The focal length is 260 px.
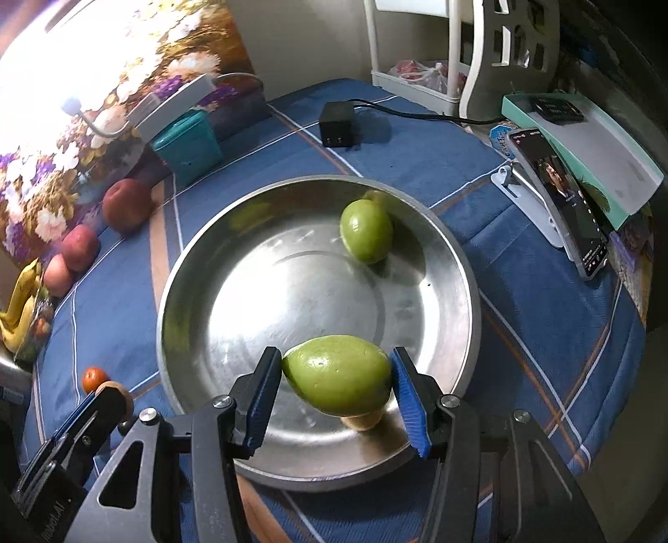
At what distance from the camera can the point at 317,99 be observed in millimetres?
364

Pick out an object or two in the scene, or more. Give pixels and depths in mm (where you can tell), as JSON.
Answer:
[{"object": "large green fruit", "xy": [338, 374], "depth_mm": 98}, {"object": "phone", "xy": [560, 200]}, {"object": "small tan fruit", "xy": [363, 420]}]

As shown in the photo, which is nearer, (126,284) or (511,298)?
(511,298)

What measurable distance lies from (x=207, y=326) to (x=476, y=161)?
34.0cm

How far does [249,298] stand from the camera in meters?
0.206

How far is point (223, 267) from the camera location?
0.711ft

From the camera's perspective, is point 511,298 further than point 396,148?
No

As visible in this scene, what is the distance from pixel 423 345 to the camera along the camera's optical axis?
0.549ft

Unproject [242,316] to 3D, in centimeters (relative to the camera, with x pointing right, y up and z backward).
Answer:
(-7.4, -2.4, -20.0)

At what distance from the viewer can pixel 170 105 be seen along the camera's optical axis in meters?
0.212

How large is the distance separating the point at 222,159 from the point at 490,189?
1.146ft

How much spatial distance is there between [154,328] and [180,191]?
7.94 inches

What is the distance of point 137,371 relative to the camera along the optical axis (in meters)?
0.187

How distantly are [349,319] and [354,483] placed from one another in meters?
0.114

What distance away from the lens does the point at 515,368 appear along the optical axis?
0.148 meters

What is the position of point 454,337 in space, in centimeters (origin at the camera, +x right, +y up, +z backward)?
(7.8, -3.2, -14.9)

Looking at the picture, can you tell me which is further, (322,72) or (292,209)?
(322,72)

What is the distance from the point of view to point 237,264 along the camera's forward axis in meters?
0.221
